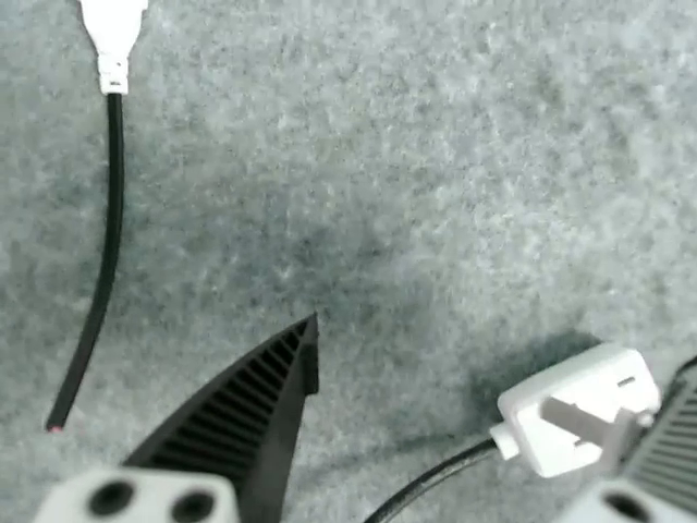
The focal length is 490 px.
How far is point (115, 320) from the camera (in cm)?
19.0
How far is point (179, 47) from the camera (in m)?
0.192
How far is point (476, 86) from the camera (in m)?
0.186
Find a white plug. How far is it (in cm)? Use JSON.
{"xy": [606, 380], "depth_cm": 16.7}
